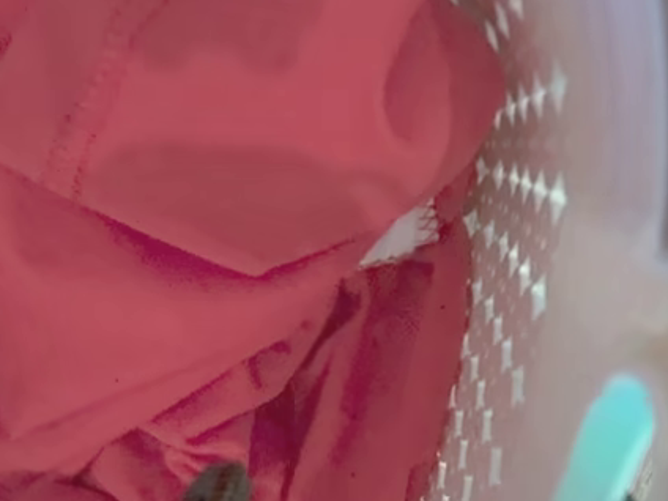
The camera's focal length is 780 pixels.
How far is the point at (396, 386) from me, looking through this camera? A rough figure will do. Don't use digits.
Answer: sixteen centimetres
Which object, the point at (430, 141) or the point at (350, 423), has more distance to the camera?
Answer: the point at (350, 423)
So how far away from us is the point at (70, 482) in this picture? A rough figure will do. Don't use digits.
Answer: eighteen centimetres
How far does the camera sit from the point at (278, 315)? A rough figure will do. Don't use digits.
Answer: fourteen centimetres
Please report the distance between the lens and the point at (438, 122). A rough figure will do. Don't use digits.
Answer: thirteen centimetres
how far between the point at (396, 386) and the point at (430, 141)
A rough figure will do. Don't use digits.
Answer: six centimetres
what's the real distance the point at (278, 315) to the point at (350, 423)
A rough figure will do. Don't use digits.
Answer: three centimetres
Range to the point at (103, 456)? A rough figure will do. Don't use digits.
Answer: seventeen centimetres
